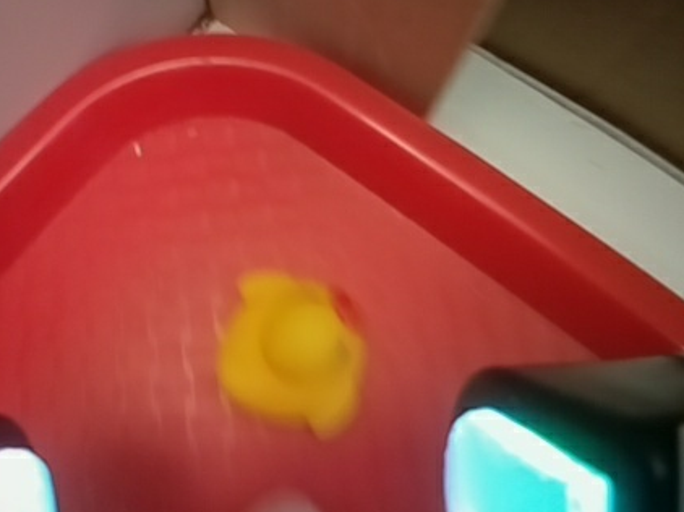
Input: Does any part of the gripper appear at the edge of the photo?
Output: Yes, dark gripper parts with bright, pale blue-green surfaces are visible along the lower edge.
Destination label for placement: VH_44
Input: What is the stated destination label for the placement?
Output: The label is VH_44.
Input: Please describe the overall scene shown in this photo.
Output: A small yellow toy duck rests on a red tray with a raised rim, viewed from above. Dark gripper parts with bright, pale blue-green surfaces enter from the lower corners. Beyond the rim, white and brown surfaces are visible, and the image is somewhat blurry.
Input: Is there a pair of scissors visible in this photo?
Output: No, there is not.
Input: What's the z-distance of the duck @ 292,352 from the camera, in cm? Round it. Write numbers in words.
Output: twelve centimetres
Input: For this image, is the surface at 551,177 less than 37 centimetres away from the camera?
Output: yes
